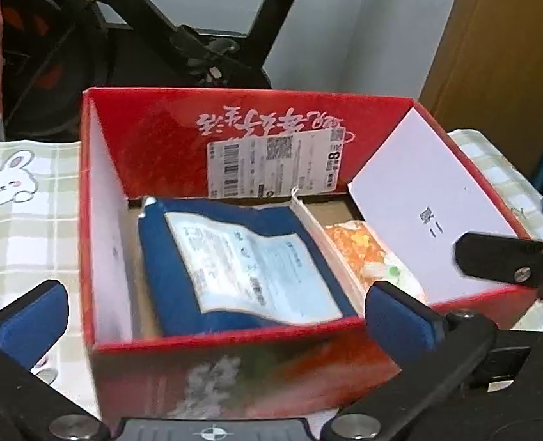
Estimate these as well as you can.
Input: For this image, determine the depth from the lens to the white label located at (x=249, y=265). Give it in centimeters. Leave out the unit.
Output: 34.8
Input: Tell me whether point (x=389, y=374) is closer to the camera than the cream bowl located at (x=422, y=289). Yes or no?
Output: Not in view
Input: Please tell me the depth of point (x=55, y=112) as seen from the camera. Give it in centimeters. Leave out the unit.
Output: 110.1
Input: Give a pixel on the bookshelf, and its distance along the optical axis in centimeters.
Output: Not visible
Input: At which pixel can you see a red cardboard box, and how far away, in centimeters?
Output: (x=224, y=134), 40.6 cm
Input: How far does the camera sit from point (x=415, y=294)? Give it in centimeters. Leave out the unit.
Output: 37.3
